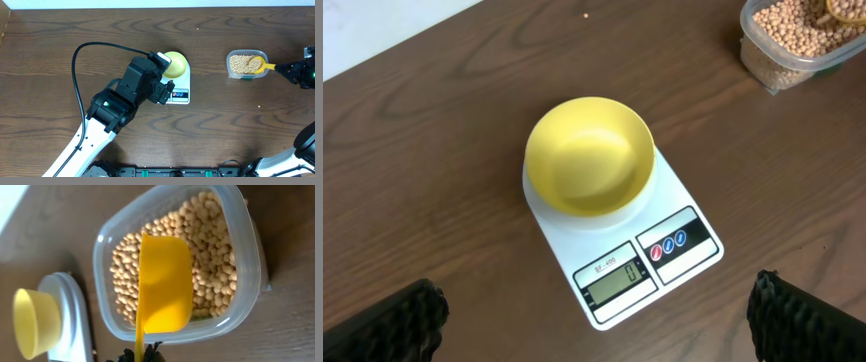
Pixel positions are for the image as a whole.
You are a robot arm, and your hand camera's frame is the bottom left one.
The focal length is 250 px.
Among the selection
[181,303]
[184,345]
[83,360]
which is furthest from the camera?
[83,360]

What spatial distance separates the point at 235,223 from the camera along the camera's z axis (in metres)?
0.156

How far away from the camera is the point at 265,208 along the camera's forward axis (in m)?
0.217

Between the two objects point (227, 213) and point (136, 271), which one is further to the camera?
point (136, 271)

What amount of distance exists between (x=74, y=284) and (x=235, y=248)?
32.0 centimetres

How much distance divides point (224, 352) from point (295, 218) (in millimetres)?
129

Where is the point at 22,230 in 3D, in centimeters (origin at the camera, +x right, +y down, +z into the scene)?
(-35.9, -11.5, 64.6)

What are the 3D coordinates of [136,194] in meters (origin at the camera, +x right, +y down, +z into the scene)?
(-0.028, -0.101, 0.327)

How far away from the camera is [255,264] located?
15.3 centimetres

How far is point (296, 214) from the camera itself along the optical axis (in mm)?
202

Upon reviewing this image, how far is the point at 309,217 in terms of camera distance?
7.71 inches

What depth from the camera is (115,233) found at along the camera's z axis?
9.78 inches

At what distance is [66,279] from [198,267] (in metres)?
0.286

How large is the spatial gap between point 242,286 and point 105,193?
0.940 ft

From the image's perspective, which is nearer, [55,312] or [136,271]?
[136,271]

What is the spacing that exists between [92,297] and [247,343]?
256 millimetres

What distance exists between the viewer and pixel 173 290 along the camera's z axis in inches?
5.53

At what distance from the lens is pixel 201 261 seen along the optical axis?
203mm

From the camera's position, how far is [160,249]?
5.85 inches

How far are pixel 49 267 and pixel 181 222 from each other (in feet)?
1.312

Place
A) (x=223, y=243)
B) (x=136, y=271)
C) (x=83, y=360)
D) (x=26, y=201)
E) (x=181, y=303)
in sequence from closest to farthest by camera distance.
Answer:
(x=181, y=303) < (x=223, y=243) < (x=136, y=271) < (x=83, y=360) < (x=26, y=201)

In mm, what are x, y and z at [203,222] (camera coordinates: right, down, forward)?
(35, -39, 202)

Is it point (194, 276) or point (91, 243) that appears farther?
point (91, 243)
